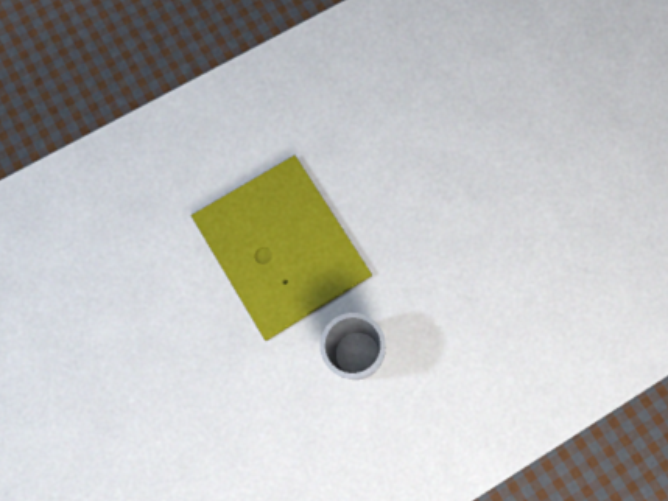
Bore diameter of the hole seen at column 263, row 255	20 millimetres
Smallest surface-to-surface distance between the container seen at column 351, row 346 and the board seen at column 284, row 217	39 millimetres
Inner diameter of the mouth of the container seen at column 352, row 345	56 millimetres
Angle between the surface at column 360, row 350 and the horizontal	0 degrees
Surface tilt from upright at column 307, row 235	90 degrees
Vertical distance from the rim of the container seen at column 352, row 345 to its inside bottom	88 millimetres
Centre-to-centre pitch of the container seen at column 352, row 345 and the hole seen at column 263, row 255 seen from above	158 millimetres
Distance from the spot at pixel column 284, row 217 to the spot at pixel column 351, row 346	172 millimetres
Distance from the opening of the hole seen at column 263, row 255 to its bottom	5 millimetres
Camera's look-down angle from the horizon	74 degrees
